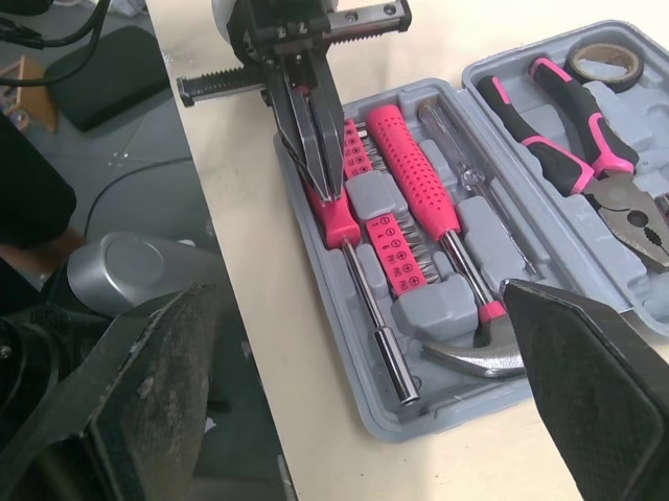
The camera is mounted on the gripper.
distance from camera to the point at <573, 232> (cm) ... 19.9
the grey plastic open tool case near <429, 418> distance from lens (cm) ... 16.7
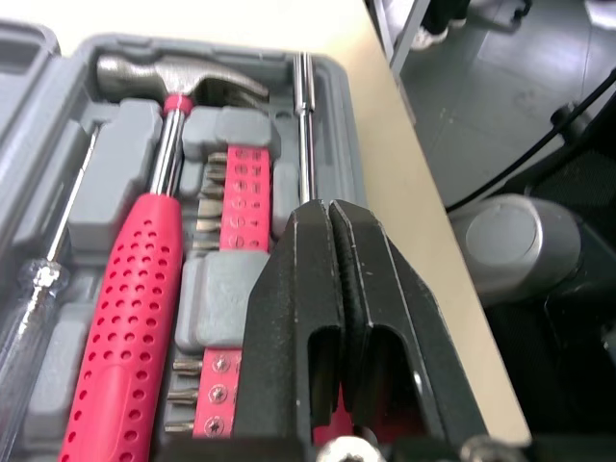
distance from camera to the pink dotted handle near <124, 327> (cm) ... 10.1
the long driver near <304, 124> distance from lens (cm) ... 15.6
